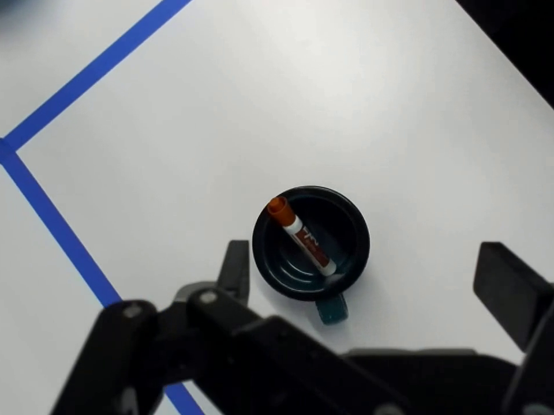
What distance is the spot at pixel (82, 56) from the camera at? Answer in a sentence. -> Looking through the camera, the spot at pixel (82, 56) is about 51.1 centimetres away.
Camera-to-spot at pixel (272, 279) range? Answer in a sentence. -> From the lens, the spot at pixel (272, 279) is about 37.8 centimetres away.
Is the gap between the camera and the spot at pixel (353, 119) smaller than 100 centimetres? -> Yes.
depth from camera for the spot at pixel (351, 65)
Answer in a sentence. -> The scene depth at the spot at pixel (351, 65) is 46.5 centimetres.
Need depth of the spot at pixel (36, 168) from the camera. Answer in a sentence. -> The distance between the lens and the spot at pixel (36, 168) is 51.5 centimetres.
